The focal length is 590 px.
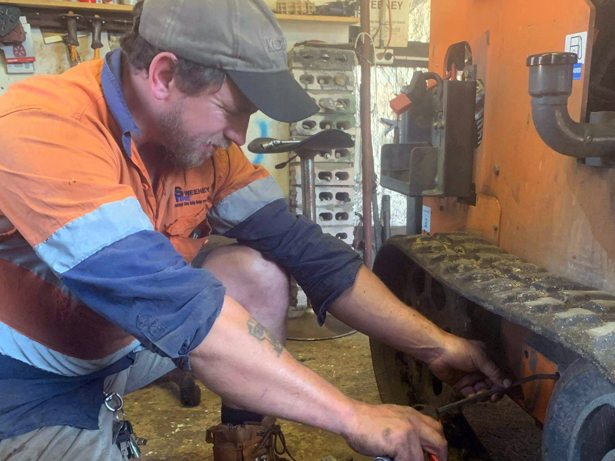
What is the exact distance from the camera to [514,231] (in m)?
1.48

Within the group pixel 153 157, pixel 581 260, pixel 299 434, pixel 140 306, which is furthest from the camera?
pixel 299 434

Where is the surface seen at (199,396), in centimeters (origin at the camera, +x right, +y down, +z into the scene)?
(-42, 65, 235)

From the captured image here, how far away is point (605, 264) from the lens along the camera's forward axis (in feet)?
3.73

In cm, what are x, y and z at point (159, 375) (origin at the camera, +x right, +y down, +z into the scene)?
(-41, 40, 166)

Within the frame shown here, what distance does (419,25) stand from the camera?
4.48 meters

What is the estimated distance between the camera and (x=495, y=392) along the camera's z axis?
1387mm

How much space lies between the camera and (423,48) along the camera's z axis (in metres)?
4.43

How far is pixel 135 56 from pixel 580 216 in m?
1.02

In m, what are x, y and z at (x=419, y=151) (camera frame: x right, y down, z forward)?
(0.33, -0.23, 1.71)

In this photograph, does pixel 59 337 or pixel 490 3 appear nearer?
pixel 59 337

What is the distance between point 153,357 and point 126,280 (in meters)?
0.66

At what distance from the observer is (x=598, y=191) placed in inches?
45.2

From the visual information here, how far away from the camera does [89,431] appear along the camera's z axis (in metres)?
1.34

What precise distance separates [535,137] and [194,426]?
155cm

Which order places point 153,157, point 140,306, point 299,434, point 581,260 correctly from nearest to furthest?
point 140,306 < point 581,260 < point 153,157 < point 299,434

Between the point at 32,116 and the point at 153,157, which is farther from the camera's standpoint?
the point at 153,157

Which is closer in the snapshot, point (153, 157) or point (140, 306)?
point (140, 306)

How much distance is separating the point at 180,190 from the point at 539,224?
90 centimetres

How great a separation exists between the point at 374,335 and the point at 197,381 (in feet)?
3.79

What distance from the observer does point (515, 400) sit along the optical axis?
146cm

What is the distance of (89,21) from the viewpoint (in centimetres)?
372

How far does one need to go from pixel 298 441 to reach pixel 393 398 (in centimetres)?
35
